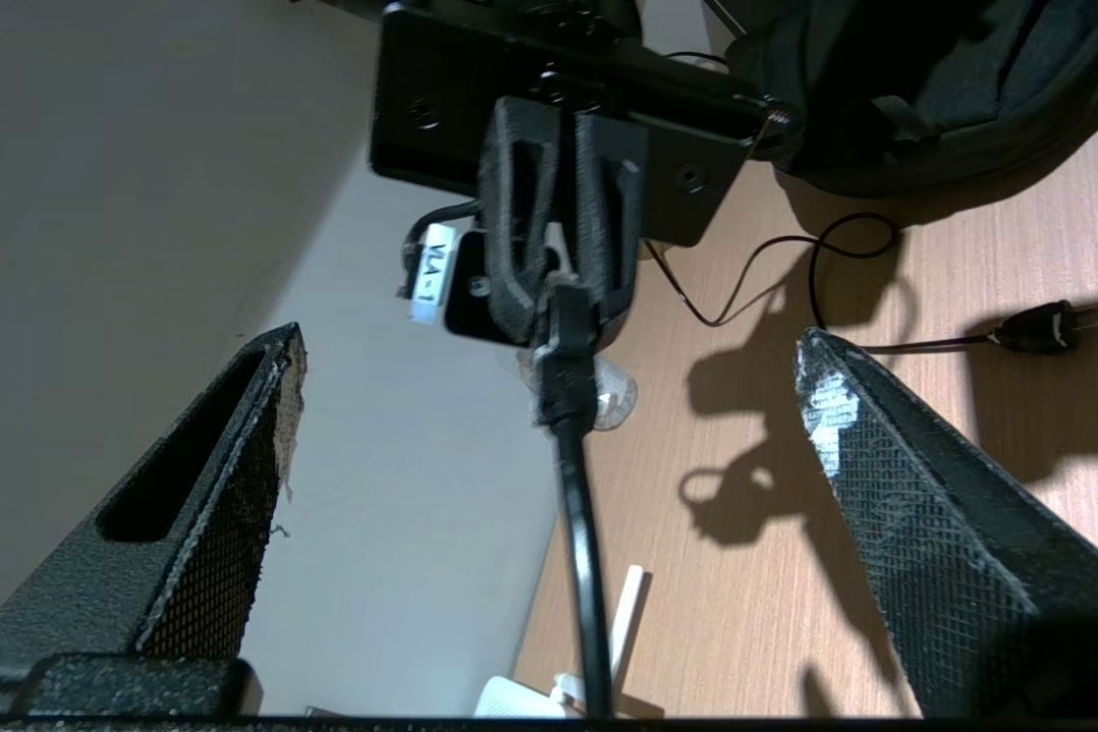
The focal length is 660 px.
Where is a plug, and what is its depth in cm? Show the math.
Pixel: (1040, 331)
Edge pixels: (1041, 306), (1055, 355)
Span in the image = sqrt((1055 - 1041)**2 + (355 - 306)**2) = 51 px
Physical span ~ 3.0 cm
Depth = focal length * physical span / span in the image = 660 * 3.0 / 51 = 38.8 cm
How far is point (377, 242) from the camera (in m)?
0.66
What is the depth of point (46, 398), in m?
0.48
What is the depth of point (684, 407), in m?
0.62
